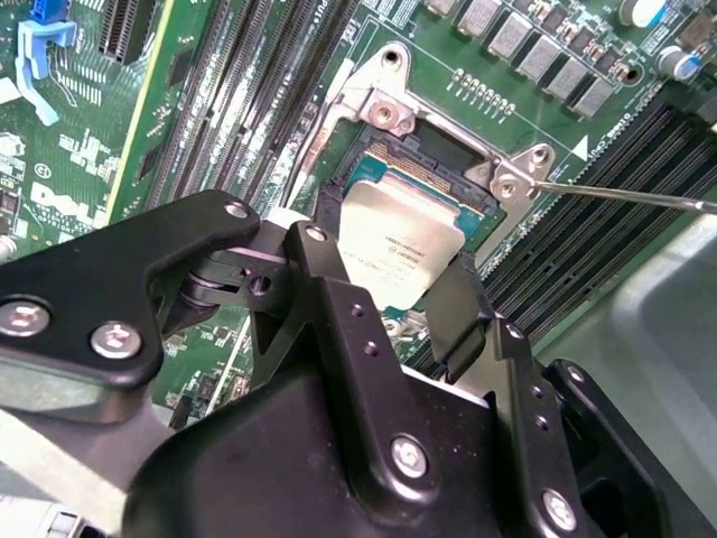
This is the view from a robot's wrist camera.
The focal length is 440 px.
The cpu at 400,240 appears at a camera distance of 14.7 cm.
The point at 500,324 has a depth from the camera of 11.8 cm.
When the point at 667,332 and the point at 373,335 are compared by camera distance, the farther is the point at 667,332.
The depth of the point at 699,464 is 12.4 cm.
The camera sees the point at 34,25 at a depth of 11.0 cm.
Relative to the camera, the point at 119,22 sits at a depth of 11.3 cm.
